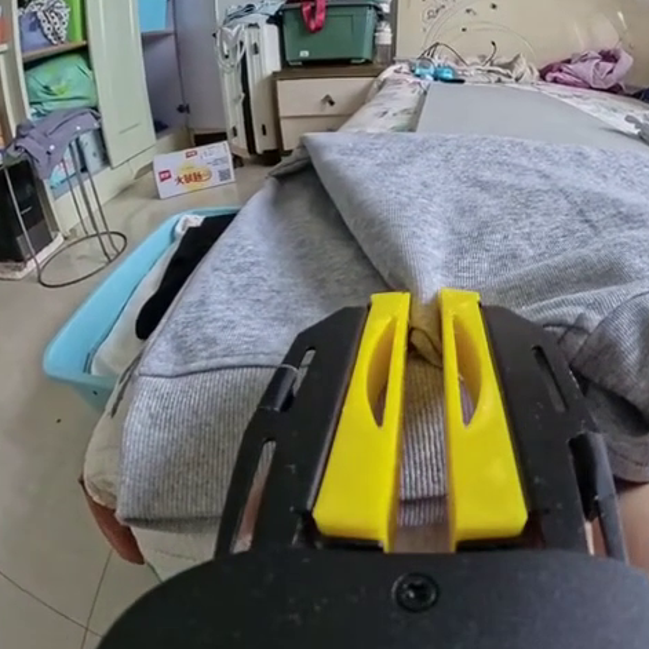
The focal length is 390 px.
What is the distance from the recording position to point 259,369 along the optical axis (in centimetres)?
19.3

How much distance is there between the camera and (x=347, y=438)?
0.079 meters

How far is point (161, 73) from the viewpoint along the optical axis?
7.680 feet

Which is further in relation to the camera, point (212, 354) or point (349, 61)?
point (349, 61)

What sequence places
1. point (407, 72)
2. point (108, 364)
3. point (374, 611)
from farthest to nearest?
point (407, 72) → point (108, 364) → point (374, 611)

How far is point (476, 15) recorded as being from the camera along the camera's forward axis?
1730 mm

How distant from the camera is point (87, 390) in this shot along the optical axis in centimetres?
57.5

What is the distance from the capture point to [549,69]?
1.695m

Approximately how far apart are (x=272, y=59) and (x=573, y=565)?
240.6 cm

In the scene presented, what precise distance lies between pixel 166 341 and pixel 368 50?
88.97 inches

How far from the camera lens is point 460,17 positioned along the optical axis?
1.758m

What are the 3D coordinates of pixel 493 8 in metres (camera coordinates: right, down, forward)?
(0.911, -1.916, 1.682)

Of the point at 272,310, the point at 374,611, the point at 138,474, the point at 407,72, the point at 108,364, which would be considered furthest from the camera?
the point at 407,72

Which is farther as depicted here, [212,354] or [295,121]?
[295,121]

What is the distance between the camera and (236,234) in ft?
1.015

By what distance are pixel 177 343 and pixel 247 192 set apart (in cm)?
190.6

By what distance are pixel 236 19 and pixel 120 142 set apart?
997mm

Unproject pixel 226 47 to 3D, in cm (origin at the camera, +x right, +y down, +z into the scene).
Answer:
(-62.3, -146.2, 178.6)

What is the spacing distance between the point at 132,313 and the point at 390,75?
5.293ft

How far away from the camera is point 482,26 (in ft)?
5.748

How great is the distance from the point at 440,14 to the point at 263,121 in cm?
125.5

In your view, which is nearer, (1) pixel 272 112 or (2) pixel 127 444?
(2) pixel 127 444

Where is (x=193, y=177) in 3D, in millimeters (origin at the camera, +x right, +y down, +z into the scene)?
(-745, -772, 2003)
